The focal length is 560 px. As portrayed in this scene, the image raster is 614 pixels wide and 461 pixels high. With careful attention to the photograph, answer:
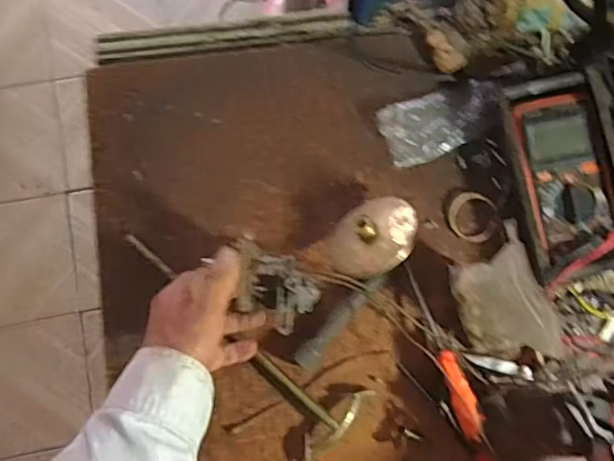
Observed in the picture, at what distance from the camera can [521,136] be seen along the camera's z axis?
560 mm

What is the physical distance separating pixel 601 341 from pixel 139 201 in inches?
20.00

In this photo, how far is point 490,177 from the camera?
60.2 centimetres

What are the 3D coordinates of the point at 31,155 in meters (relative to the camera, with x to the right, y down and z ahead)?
(-0.676, -0.184, 1.491)

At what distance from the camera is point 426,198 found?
598 millimetres

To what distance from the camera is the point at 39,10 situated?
1560 millimetres

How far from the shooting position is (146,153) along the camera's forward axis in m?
0.611

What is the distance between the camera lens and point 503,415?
51.7 cm

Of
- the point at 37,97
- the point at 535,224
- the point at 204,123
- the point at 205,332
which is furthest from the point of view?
the point at 37,97

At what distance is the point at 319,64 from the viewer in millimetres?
626

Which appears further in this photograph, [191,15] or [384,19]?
[191,15]

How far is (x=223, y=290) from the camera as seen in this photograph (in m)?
0.460

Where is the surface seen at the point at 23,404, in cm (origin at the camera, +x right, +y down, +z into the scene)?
(-66.1, 41.1, 141.3)

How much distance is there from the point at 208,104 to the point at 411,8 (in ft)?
0.844

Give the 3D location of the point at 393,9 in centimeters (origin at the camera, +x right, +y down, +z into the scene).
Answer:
(10.1, -25.7, 65.2)

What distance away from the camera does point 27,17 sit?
5.095 ft

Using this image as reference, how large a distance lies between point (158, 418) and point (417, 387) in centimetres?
27.2

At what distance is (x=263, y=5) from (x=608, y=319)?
117.9 cm

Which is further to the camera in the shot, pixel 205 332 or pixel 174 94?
pixel 174 94

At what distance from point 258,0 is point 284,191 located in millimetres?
1011

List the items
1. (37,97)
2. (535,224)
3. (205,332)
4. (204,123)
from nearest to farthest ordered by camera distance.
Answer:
(205,332), (535,224), (204,123), (37,97)

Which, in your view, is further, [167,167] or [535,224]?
[167,167]

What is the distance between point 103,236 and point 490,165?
0.418m
